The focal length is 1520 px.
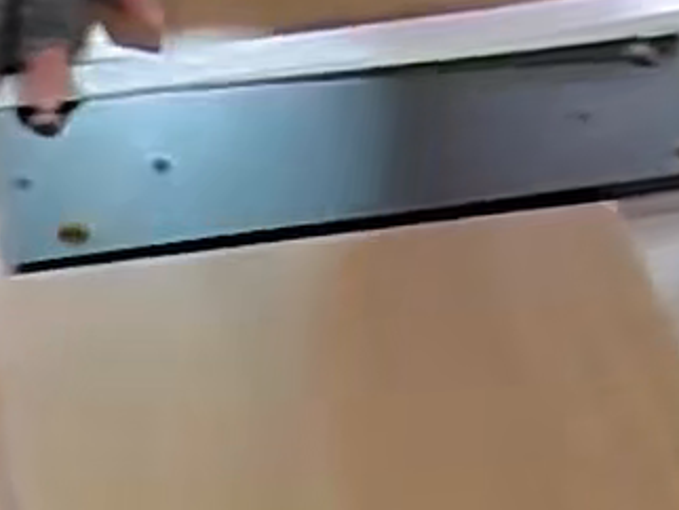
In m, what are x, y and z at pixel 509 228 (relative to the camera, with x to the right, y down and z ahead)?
(0.078, -0.012, 0.705)

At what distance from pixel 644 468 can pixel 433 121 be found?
214 mm

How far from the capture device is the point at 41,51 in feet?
2.331

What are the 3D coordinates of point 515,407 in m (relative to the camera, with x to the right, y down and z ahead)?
(0.073, 0.064, 0.640)

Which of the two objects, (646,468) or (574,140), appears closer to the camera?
(646,468)

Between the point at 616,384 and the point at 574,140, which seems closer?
the point at 616,384

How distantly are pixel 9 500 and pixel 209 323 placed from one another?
0.113 meters

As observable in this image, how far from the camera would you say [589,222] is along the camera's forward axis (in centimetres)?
71.7

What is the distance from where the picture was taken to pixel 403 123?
75.5 cm

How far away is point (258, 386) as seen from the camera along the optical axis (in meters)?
0.634

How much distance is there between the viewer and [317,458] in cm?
61.8

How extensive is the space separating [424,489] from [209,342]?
11.1 centimetres

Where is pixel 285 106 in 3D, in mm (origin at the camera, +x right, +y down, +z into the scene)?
(-26, -72, 741)

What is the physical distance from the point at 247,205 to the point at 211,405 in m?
0.112

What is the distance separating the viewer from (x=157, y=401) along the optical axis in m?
0.632

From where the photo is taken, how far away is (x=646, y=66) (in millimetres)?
800

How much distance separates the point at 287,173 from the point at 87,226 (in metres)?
0.101

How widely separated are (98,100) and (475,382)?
0.227m

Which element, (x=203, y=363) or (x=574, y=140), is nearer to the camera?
(x=203, y=363)

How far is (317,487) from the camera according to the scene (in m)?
0.610

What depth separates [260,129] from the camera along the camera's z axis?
2.389 feet
